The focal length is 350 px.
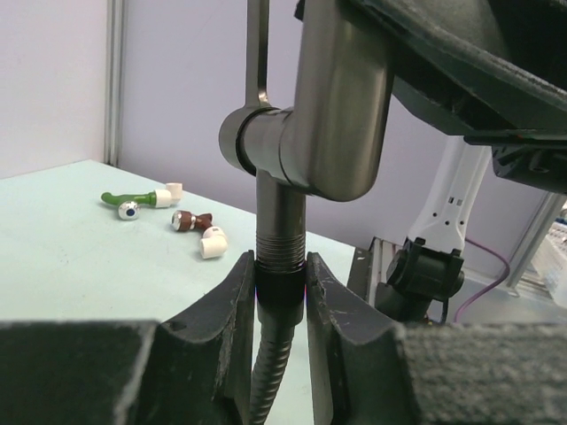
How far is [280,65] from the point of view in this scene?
74.2 cm

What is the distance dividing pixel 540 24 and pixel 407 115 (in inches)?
26.06

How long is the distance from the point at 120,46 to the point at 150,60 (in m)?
0.08

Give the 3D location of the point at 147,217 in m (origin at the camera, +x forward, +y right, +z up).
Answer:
(0.669, -0.269, -0.004)

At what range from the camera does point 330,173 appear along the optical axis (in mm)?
87

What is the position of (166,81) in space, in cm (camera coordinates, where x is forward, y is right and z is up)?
(83.8, -29.1, 32.7)

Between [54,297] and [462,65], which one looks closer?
[462,65]

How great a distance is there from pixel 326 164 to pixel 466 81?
0.04m

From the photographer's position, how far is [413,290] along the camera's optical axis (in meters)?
0.47

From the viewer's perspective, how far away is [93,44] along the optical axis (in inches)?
30.70

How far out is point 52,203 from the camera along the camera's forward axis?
637 mm

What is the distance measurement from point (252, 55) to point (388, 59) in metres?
0.07

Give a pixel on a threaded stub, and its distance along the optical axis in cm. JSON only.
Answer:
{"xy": [282, 233], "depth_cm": 12.8}

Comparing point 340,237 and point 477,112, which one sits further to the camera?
point 340,237

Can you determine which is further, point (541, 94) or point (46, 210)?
point (46, 210)

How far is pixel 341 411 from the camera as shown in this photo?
0.223ft

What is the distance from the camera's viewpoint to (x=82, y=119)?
2.674ft

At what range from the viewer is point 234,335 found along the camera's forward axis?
0.273 feet
